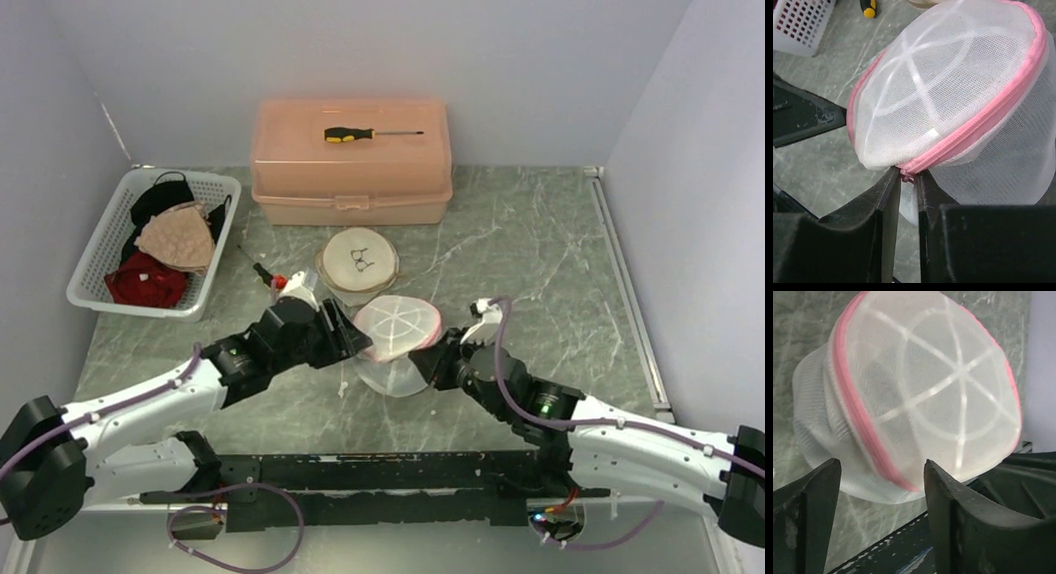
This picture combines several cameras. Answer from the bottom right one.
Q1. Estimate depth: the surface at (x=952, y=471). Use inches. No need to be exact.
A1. 7 inches.

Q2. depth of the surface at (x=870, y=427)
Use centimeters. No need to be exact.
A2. 14 centimeters.

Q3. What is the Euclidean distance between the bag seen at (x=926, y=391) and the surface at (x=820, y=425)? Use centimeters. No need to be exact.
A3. 7 centimeters.

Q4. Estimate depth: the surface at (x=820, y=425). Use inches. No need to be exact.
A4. 6 inches.

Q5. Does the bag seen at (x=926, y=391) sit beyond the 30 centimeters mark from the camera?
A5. No.

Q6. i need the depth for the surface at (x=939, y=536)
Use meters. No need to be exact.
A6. 0.10 meters.

